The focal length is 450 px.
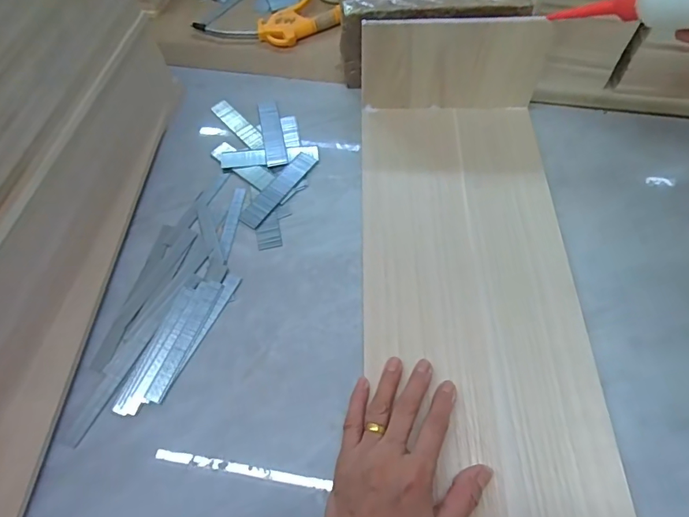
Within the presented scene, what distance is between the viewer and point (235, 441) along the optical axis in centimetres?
36.4

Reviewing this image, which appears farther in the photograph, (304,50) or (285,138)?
(304,50)

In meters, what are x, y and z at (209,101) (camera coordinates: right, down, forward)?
(-0.165, -0.191, 0.546)

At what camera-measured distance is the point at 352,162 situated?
496 mm

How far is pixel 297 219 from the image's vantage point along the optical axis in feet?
1.526

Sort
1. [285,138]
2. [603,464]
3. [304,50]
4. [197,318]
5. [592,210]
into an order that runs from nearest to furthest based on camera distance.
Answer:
[603,464] < [197,318] < [592,210] < [285,138] < [304,50]

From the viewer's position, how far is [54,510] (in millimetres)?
339

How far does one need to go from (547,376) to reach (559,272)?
4.02 inches

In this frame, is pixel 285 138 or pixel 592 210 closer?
pixel 592 210

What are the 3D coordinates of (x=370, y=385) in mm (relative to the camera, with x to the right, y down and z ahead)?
(22, 106, 373)

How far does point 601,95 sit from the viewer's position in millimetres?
546

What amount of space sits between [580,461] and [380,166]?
32.5 centimetres

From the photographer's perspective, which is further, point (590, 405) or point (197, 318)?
point (197, 318)

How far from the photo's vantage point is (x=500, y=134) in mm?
508

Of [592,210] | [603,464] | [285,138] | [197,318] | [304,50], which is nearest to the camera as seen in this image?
[603,464]

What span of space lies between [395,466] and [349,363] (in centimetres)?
10.1

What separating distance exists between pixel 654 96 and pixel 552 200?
0.217m

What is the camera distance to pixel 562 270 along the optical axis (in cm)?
41.8

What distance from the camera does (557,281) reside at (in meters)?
0.413

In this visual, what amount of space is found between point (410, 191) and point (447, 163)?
0.183 feet

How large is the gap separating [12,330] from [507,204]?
460 millimetres

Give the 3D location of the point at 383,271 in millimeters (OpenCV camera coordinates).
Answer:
(37, 13, 427)

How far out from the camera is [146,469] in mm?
353
